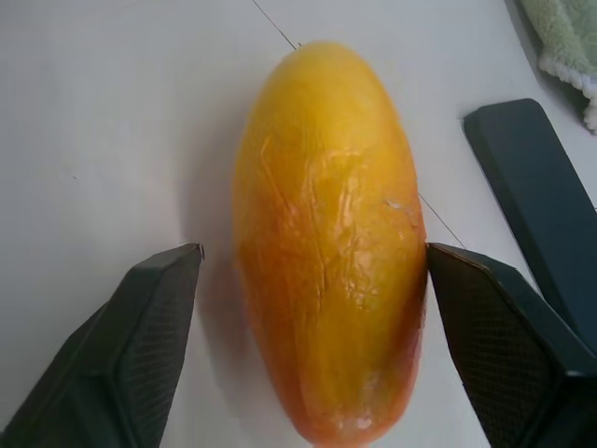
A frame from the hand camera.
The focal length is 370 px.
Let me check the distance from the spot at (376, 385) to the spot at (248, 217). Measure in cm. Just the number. 4.6
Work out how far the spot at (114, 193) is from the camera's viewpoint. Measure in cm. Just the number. 11.2
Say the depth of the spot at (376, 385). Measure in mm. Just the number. 79
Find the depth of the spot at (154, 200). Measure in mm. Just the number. 115
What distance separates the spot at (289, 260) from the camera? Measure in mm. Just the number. 74
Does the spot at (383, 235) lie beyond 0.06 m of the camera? yep
